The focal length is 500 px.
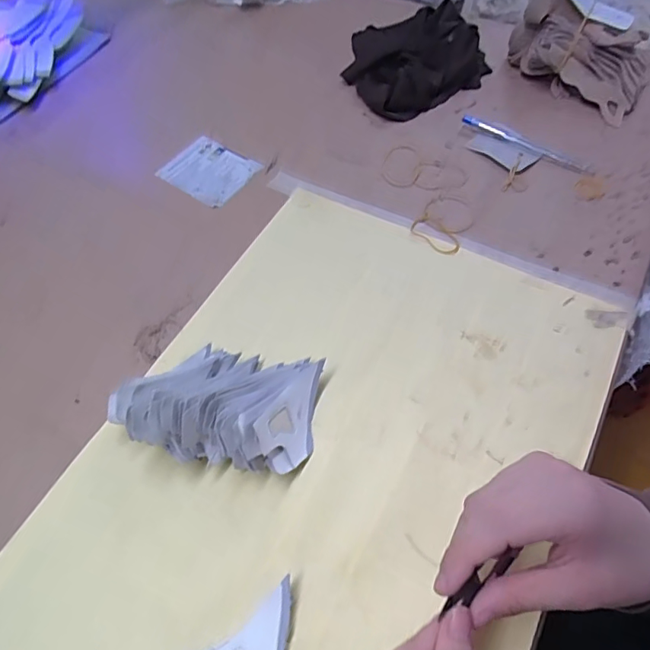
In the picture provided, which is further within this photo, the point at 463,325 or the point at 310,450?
the point at 463,325

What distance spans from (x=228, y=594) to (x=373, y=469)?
121 millimetres

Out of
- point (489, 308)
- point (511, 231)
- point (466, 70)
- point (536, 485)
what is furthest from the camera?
point (466, 70)

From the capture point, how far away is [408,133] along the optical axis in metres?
0.529

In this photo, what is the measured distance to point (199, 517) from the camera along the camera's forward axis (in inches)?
13.35

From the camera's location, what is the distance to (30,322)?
0.427 meters

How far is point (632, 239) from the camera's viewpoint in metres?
0.435

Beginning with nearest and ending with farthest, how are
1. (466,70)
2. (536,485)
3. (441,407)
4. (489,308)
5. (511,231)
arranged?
(536,485) < (441,407) < (489,308) < (511,231) < (466,70)

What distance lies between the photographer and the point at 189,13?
2.192 ft

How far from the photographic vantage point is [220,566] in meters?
0.324

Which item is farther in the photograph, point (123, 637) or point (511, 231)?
point (511, 231)

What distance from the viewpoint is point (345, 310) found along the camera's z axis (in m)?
0.407

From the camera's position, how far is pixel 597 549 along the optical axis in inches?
9.28

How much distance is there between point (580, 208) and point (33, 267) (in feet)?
1.651

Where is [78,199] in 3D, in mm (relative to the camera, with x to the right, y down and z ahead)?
(-251, -128, 510)

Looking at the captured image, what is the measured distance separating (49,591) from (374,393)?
0.816 ft

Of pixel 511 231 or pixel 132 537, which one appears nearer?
pixel 132 537

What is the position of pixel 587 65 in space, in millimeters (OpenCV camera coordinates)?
(269, -266, 513)

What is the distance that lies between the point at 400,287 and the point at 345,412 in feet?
0.390

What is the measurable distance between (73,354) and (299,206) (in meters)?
0.235

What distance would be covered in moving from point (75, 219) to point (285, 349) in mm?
264

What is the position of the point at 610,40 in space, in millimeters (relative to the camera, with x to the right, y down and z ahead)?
(284, -283, 500)

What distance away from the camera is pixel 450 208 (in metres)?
0.465
